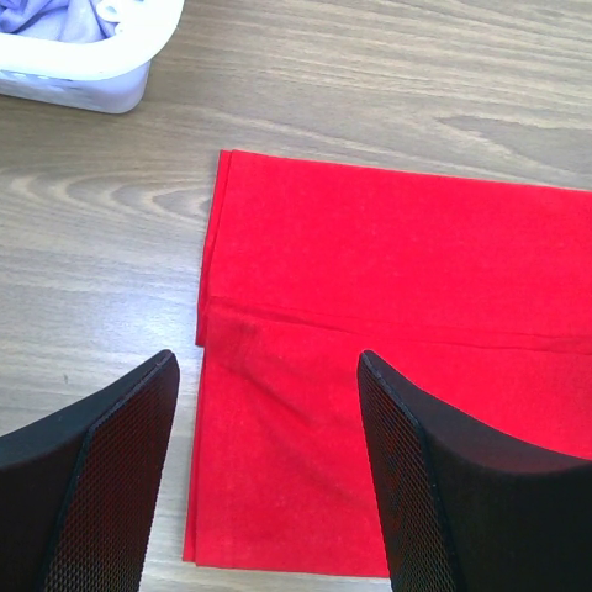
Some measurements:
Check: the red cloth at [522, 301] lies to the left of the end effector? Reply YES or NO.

NO

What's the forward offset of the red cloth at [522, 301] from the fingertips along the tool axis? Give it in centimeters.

~10.4 centimeters

